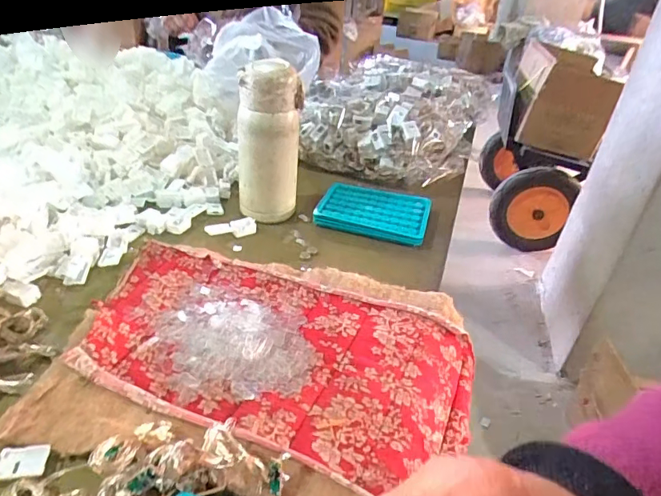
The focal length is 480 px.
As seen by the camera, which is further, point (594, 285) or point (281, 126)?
point (594, 285)

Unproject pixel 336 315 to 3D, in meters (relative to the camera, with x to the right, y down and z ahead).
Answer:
(0.005, 0.061, 0.433)

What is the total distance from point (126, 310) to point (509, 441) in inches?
40.82

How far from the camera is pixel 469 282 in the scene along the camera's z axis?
5.322ft

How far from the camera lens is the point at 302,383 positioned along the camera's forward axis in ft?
1.21

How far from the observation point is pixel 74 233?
0.50 metres

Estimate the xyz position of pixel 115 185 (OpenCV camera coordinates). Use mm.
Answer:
(-248, -72, 553)

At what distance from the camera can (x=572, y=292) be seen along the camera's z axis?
4.269 feet

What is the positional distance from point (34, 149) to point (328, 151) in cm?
36.7

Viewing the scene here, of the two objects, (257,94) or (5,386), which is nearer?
(5,386)

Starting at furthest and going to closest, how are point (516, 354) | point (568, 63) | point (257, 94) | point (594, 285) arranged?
point (568, 63)
point (516, 354)
point (594, 285)
point (257, 94)

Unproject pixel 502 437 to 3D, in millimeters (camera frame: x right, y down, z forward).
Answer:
(411, 451, 1144)

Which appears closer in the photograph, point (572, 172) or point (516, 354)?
point (516, 354)

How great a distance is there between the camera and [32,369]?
14.89 inches

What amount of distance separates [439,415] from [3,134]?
0.60 m

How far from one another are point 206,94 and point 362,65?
0.37 metres

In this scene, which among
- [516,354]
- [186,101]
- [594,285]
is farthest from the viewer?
[516,354]

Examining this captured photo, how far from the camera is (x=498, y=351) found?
1.37m

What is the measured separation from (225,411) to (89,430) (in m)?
0.09

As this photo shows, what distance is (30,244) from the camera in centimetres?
46.0

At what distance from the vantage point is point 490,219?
1.74 meters

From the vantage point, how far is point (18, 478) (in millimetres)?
291

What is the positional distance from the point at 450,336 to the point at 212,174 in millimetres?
367
